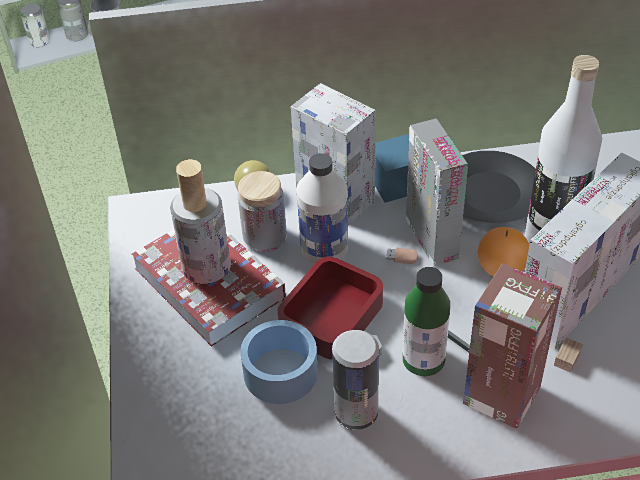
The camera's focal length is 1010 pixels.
Distance between the box seen at x=590, y=243 and the bottle seen at x=322, y=211 please
Use metres. 0.35 m
Estimate depth: the bottle seen at x=322, y=211. Use metres. 1.32 m
how far away is the surface at x=541, y=108 from the camera in this shot
Use metres. 1.93 m
Could you work out the distance between the surface at x=481, y=111 and the tray seen at x=333, y=301? Use metres. 0.71 m
what is distance of the surface at x=481, y=111 to the camera
Use metres. 1.91 m
